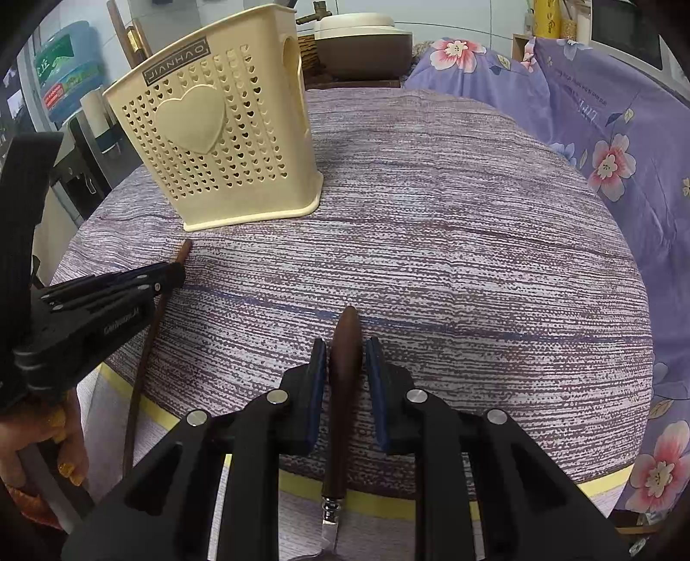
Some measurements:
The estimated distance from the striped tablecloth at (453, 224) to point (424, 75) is 550 mm.
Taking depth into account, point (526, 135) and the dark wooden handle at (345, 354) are 355 mm apart.
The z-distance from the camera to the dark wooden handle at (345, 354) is 115 mm.
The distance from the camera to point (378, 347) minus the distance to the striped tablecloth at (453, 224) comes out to -64 mm.
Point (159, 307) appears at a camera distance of 162 mm.
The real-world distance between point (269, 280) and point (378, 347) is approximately 90 mm.
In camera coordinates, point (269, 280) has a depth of 166 mm.
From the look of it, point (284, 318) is 148 mm from the camera.
